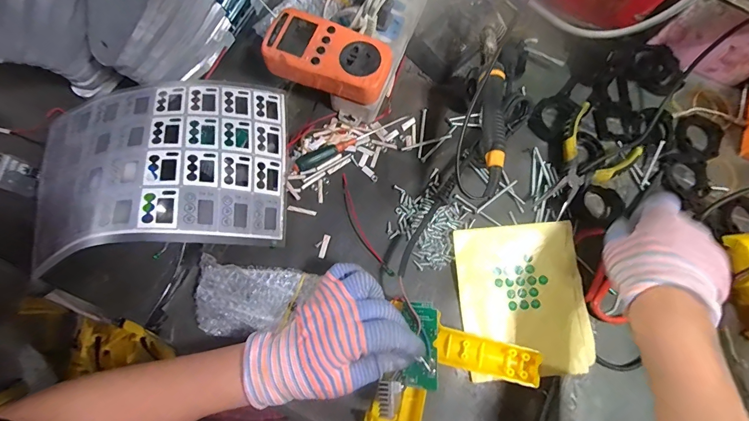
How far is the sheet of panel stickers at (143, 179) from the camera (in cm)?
35.4
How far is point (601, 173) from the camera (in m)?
0.396
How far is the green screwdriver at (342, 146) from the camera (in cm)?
40.7
